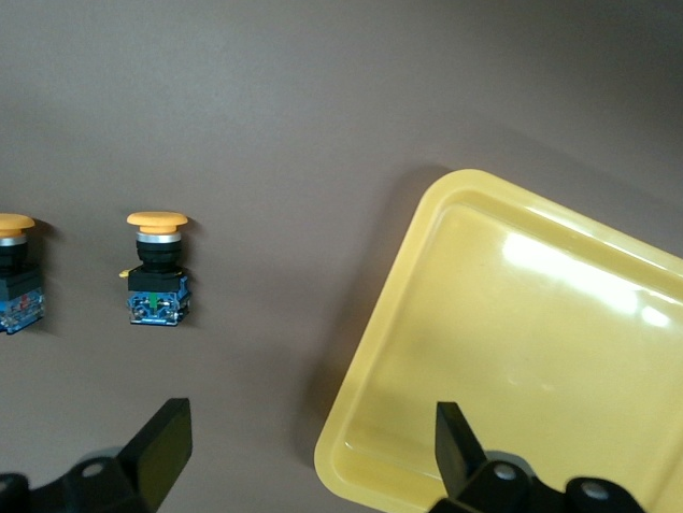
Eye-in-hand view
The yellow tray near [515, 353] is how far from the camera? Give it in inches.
13.2 in
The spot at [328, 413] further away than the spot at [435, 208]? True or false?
true
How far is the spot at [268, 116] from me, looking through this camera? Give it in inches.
11.9 in
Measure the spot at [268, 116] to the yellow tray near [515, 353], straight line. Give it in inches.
10.5 in
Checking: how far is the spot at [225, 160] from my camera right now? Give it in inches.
12.1 in
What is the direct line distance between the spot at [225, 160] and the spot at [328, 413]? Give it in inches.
8.4 in
